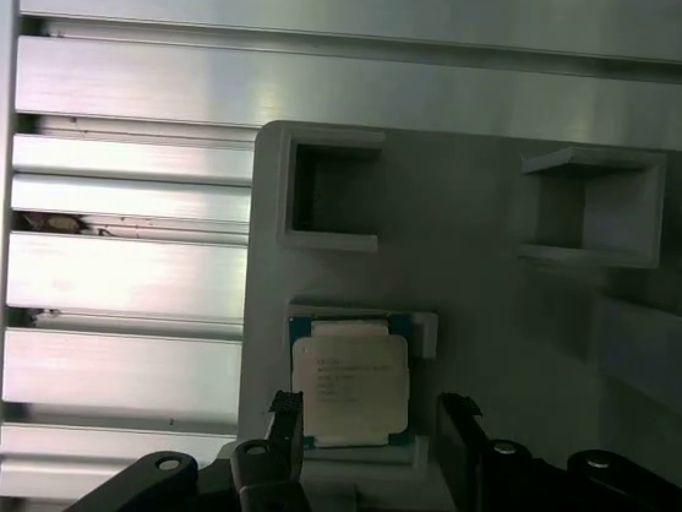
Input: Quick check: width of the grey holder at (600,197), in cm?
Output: 4.7 cm
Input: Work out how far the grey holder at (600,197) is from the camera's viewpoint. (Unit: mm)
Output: 183 mm
